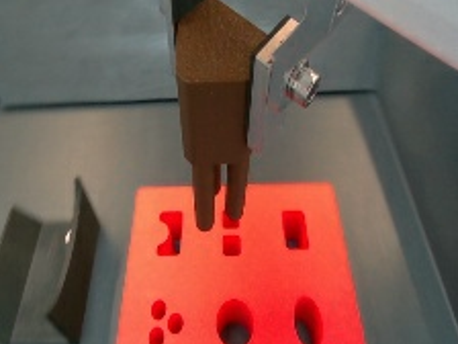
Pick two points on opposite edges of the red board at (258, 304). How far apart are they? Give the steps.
Real span ≈ 22.6 cm
Opposite edges: (123, 304), (356, 304)
Span in pixels = 356 − 123 = 233 px
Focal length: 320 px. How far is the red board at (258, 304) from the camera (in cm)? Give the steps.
Distance = focal length × real span / span in pixels = 320 × 22.6 / 233 = 31.0 cm
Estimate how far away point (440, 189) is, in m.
0.361
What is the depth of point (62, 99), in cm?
53.2
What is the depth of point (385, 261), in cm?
37.2
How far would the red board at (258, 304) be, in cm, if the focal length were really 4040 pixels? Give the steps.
Distance = focal length × real span / span in pixels = 4040 × 22.6 / 233 = 391.9 cm
